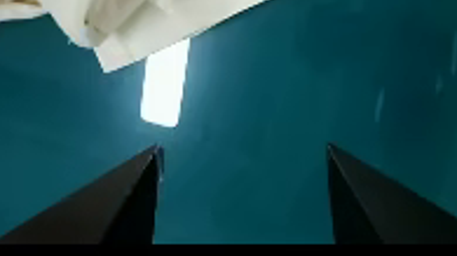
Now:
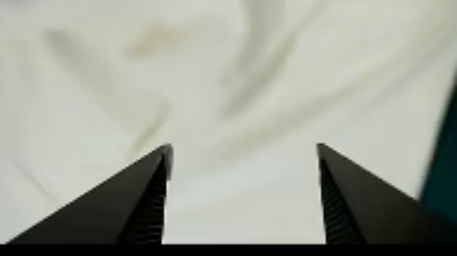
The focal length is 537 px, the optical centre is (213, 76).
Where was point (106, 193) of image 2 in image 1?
on the gripper
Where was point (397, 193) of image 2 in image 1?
on the gripper
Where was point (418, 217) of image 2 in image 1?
on the gripper
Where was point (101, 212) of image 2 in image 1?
on the gripper
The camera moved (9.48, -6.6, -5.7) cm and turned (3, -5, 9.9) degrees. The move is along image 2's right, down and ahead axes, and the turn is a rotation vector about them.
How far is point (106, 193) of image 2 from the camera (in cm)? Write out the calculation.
In image 1: it moves with the camera, so can't triangulate
Depth ≈ 12.9 cm
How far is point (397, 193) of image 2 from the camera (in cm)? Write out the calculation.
In image 1: it moves with the camera, so can't triangulate
Depth ≈ 12.6 cm
